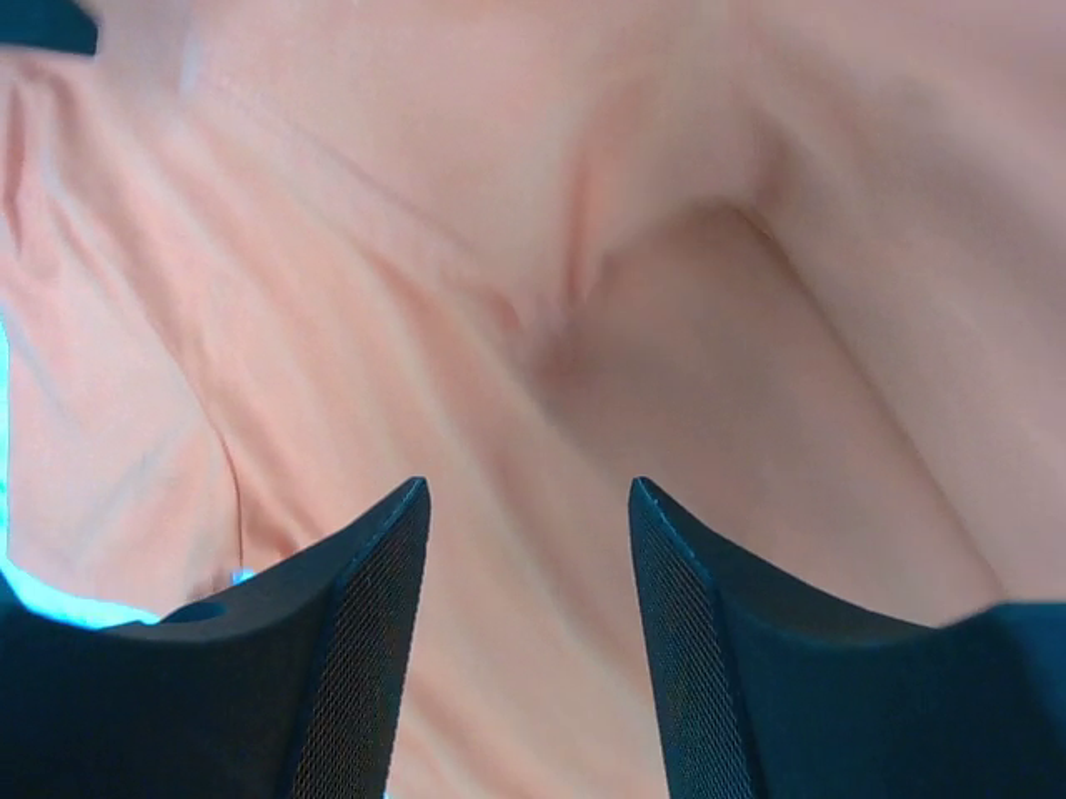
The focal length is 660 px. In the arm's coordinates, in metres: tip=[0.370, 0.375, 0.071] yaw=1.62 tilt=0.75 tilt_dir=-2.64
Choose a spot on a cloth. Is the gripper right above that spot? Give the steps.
Cloth: at (523, 253)
Where the gripper would land: (589, 442)
Error right in the picture ≈ -0.019 m
Error up in the picture ≈ 0.054 m
Picture right, in the arm's axes = (cos(yaw), sin(yaw)) = (cos(1.62), sin(1.62)) = (-0.049, 0.999)
Picture up, in the arm's axes = (-sin(yaw), cos(yaw)) = (-0.999, -0.049)
Move = error right × picture right + error up × picture up = -0.019 × (-0.049, 0.999) + 0.054 × (-0.999, -0.049) = (-0.053, -0.022) m
Goal = tip + move = (0.370, 0.375) + (-0.053, -0.022) = (0.317, 0.353) m
Length of the move = √((-0.053)² + (-0.022)²) = 0.057 m
Lined up (within 0.02 m)? 0.057 ≥ 0.02, so no
